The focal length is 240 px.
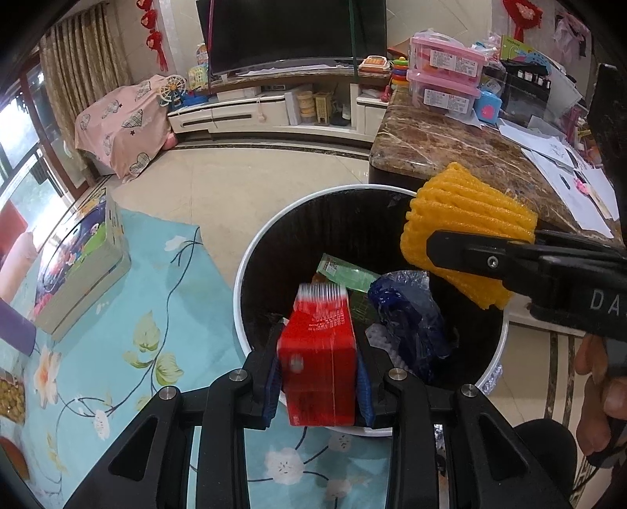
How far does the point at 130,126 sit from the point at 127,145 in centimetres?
12.8

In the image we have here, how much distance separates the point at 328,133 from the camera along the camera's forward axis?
41.02 inches

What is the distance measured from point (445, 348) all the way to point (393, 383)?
0.13m

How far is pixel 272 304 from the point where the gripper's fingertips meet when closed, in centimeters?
6.9

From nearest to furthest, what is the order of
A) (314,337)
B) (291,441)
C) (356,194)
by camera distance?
(314,337) < (291,441) < (356,194)

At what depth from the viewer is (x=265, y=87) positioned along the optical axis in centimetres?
103.7

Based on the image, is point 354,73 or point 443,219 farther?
point 354,73

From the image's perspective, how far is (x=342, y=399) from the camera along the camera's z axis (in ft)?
0.31

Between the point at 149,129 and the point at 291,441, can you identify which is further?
the point at 149,129

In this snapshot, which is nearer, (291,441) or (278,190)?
(291,441)

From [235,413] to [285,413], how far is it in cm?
8.1

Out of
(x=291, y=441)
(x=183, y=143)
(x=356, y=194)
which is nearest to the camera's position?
(x=291, y=441)

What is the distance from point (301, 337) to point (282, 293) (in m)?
0.11

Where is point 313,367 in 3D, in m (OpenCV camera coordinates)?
(-0.001, 0.039, 0.092)

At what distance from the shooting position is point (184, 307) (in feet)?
0.59

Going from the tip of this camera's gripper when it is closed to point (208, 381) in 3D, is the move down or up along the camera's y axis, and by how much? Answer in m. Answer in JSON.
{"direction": "down", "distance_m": 0.041}

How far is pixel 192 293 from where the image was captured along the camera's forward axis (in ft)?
0.62

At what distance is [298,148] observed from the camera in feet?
3.83

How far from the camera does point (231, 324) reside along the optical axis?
170mm

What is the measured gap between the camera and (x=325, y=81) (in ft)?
2.89

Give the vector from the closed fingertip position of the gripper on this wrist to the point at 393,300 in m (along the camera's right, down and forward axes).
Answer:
(0.058, -0.012, 0.045)

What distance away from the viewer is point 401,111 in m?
0.45

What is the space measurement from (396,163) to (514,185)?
8.36 inches

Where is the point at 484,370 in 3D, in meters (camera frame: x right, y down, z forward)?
(0.111, 0.066, 0.124)

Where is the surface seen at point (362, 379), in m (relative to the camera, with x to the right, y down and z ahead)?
(0.017, 0.040, 0.082)

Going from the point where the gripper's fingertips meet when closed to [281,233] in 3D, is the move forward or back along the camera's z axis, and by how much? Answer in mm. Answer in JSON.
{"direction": "forward", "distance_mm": 64}

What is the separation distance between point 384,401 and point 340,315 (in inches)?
1.88
